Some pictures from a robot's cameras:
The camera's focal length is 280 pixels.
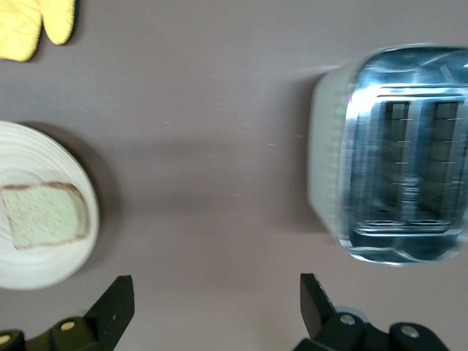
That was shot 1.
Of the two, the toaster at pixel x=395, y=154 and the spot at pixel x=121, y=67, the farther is the spot at pixel x=121, y=67.
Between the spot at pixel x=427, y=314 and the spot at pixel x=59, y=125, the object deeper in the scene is the spot at pixel x=427, y=314.
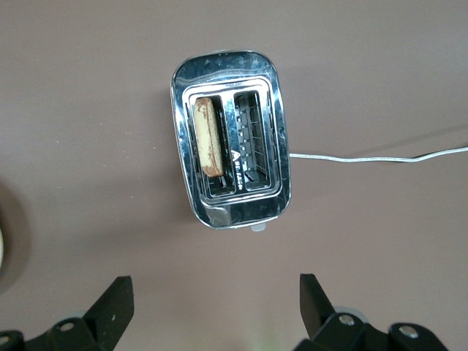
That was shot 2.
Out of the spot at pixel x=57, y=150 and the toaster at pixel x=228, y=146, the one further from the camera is the spot at pixel x=57, y=150.
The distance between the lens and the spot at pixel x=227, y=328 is 64.6cm.
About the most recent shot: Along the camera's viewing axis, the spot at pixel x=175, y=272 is 60.8cm out.
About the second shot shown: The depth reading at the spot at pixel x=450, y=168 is 64.3cm.
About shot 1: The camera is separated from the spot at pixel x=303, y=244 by 52.7cm.
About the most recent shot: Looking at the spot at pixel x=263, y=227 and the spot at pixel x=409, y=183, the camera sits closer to the spot at pixel x=263, y=227.
